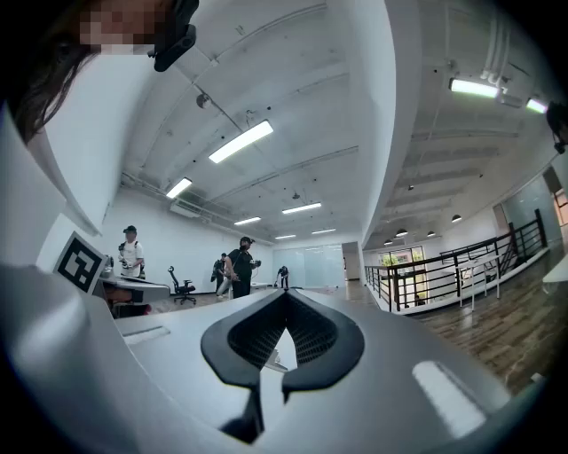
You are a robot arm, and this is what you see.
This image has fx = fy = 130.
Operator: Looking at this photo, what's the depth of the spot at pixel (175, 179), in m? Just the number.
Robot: 3.20
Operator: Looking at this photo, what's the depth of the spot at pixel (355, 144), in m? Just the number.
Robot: 2.33
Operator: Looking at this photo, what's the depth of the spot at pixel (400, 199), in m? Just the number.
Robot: 4.38
